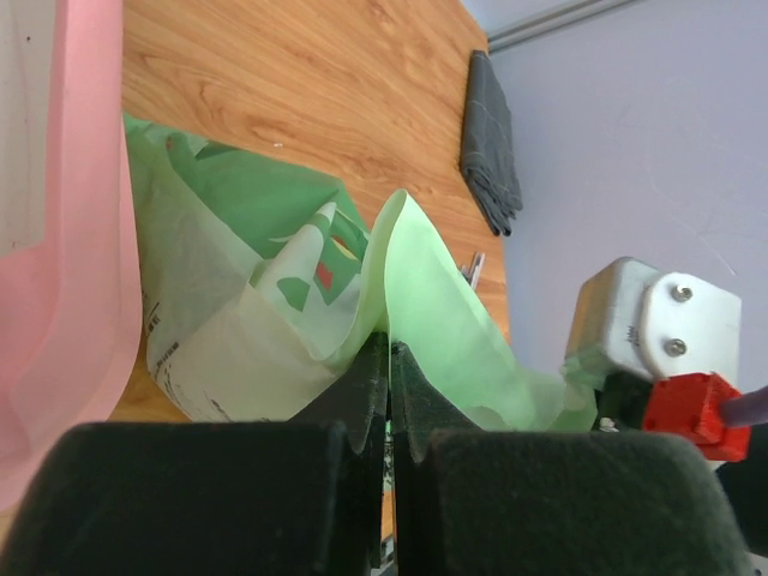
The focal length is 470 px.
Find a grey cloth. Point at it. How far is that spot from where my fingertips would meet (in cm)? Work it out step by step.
Where the fingertips would meet: pixel (389, 350), depth: about 14.9 cm
Grey cloth: pixel (486, 162), depth: about 69.6 cm
Forward = object depth - fingertip depth = 69.6 - 14.9 = 54.7 cm
Right of the fingertips: about 14.2 cm
Down from the fingertips: about -21.1 cm
Distance = sqrt(forward^2 + right^2 + down^2) = sqrt(54.7^2 + 14.2^2 + (-21.1)^2) = 60.3 cm
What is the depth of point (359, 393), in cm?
9.7
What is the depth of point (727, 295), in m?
0.15
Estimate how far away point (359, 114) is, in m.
0.47
